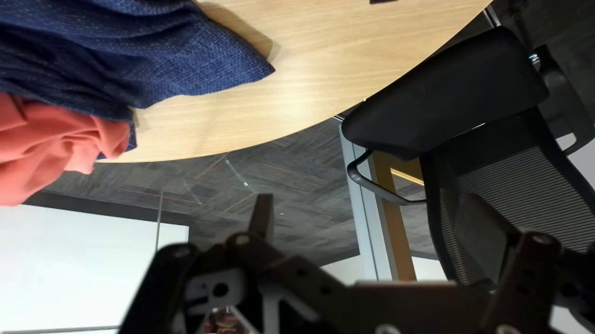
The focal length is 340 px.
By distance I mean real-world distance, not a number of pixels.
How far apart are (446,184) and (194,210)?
2337mm

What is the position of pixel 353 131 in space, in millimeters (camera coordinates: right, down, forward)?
(168, -117, 1081)

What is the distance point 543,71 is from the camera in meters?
0.777

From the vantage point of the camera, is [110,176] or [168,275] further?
[110,176]

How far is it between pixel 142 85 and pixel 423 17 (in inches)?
12.44

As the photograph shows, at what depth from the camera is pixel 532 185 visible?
39.73 inches

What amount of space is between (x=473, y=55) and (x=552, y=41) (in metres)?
1.067

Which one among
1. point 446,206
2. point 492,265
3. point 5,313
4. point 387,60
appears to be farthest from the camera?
point 5,313

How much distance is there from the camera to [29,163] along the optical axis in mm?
363

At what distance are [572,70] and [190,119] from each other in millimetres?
2053

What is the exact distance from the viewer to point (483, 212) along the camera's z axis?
0.137 meters

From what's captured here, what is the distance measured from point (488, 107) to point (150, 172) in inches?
80.42

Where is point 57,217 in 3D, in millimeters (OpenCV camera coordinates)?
(-1706, 346, 2396)

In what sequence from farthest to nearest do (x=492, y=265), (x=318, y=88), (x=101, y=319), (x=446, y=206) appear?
(x=101, y=319), (x=446, y=206), (x=318, y=88), (x=492, y=265)

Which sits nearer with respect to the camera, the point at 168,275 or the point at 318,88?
the point at 168,275

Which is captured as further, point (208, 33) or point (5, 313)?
point (5, 313)

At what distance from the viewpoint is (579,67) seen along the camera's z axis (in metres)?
1.735

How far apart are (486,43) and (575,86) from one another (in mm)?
1493

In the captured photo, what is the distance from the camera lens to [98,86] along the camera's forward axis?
0.344 m

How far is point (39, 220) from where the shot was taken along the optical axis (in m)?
2.323

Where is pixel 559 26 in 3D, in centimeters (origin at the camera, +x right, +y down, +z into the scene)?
(112.6, -61.6, 148.3)

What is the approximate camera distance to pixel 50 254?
7.615 feet

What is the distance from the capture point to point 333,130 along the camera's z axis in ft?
6.781
